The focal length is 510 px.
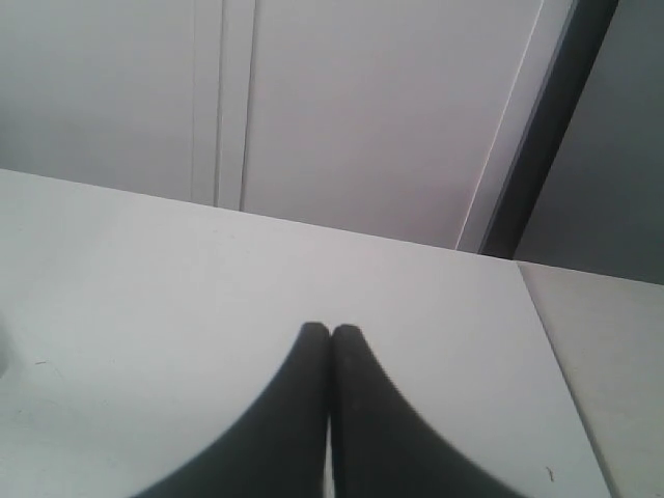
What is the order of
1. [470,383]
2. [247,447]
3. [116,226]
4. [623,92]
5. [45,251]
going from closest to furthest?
1. [247,447]
2. [470,383]
3. [45,251]
4. [116,226]
5. [623,92]

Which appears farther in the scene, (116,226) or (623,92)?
(623,92)

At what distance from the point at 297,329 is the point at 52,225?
0.360 meters

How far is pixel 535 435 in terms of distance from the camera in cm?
50.3

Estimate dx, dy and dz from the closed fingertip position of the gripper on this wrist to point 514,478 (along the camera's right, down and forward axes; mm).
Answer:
(164, 191, 339)

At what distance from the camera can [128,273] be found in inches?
24.25

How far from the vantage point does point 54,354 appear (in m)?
0.500

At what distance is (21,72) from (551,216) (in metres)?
1.078

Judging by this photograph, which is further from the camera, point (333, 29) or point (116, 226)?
point (333, 29)

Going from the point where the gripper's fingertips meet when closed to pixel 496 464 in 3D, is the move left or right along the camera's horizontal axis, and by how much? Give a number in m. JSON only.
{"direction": "right", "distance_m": 0.151}

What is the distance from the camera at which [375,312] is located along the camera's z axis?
2.034ft

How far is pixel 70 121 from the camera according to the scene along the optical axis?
1.039 m

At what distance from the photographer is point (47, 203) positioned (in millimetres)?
716

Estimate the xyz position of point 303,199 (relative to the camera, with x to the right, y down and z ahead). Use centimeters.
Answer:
(-5.6, -5.9, 106.2)

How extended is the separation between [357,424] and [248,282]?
569 millimetres

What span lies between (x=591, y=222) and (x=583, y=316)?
15.46 inches

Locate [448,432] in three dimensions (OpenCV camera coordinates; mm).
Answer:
(113, 194, 490)

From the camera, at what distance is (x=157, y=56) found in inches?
37.38

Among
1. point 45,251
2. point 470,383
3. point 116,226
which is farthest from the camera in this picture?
point 116,226

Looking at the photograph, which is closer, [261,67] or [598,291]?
[598,291]

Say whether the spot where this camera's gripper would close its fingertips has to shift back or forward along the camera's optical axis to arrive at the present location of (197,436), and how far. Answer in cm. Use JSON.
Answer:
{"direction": "forward", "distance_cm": 32.8}

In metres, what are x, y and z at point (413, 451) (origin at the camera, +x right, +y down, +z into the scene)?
(0.011, 0.030, 0.069)

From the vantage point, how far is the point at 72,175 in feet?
3.645

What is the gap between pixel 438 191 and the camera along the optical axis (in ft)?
3.319

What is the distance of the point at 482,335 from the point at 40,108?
945 millimetres

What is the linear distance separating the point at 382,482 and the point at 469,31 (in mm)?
907

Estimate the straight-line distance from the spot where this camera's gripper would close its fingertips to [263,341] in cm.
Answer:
44.9
